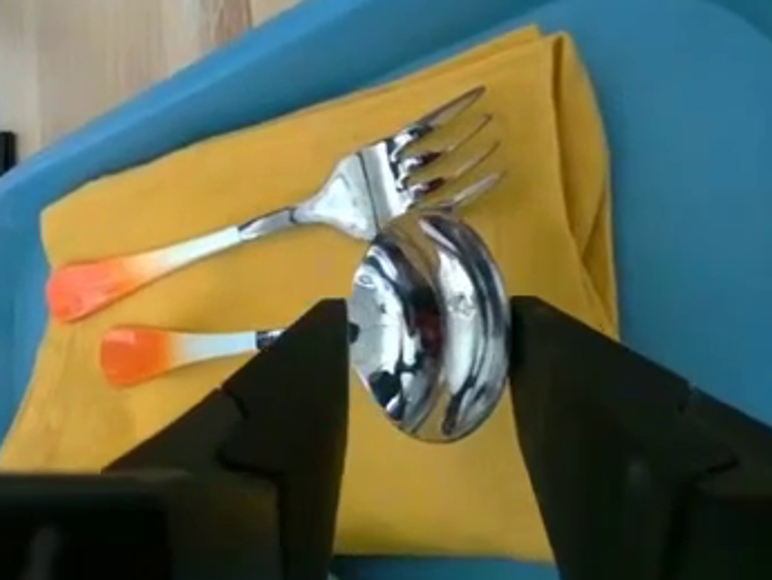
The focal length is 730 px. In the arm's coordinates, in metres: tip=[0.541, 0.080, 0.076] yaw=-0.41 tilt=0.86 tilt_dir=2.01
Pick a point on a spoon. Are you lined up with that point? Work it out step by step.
Spoon: pixel (428, 305)
Going straight down, the gripper lands at: (425, 325)
Gap right in the image: about 0.001 m
Gap up in the image: about 0.003 m
Image right, in the arm's axes = (cos(yaw), sin(yaw)) = (cos(-0.41), sin(-0.41)) = (0.917, -0.399)
Image up, in the arm's axes = (-sin(yaw), cos(yaw)) = (0.399, 0.917)
Move = gap right * image right + gap up * image up = 0.001 * (0.917, -0.399) + 0.003 * (0.399, 0.917) = (0.002, 0.002) m
New position = tip + move = (0.541, 0.080) + (0.002, 0.002) = (0.543, 0.082) m
Length of the move = sqrt(0.002^2 + 0.002^2) = 0.003 m
Lined up (within 0.02 m)? 0.003 < 0.02, so yes
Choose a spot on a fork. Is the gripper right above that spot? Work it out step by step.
Fork: pixel (383, 182)
Going straight down, the gripper lands at: (425, 325)
Gap right in the image: about -0.049 m
Gap up in the image: about 0.035 m
Image right, in the arm's axes = (cos(yaw), sin(yaw)) = (cos(-0.41), sin(-0.41)) = (0.917, -0.399)
Image up, in the arm's axes = (-sin(yaw), cos(yaw)) = (0.399, 0.917)
Move = gap right * image right + gap up * image up = -0.049 * (0.917, -0.399) + 0.035 * (0.399, 0.917) = (-0.031, 0.052) m
New position = tip + move = (0.541, 0.080) + (-0.031, 0.052) = (0.510, 0.132) m
Length of the move = sqrt((-0.031)^2 + 0.052^2) = 0.061 m
Lined up (within 0.02 m)? 0.061 >= 0.02, so no
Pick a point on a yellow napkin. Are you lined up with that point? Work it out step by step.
Yellow napkin: pixel (437, 500)
Going straight down, the gripper lands at: (425, 325)
Gap right in the image: about -0.039 m
Gap up in the image: about -0.042 m
Image right, in the arm's axes = (cos(yaw), sin(yaw)) = (cos(-0.41), sin(-0.41)) = (0.917, -0.399)
Image up, in the arm's axes = (-sin(yaw), cos(yaw)) = (0.399, 0.917)
Move = gap right * image right + gap up * image up = -0.039 * (0.917, -0.399) + (-0.042) * (0.399, 0.917) = (-0.053, -0.023) m
New position = tip + move = (0.541, 0.080) + (-0.053, -0.023) = (0.488, 0.057) m
Length of the move = sqrt((-0.053)^2 + (-0.023)^2) = 0.058 m
Lined up (within 0.02 m)? 0.058 >= 0.02, so no
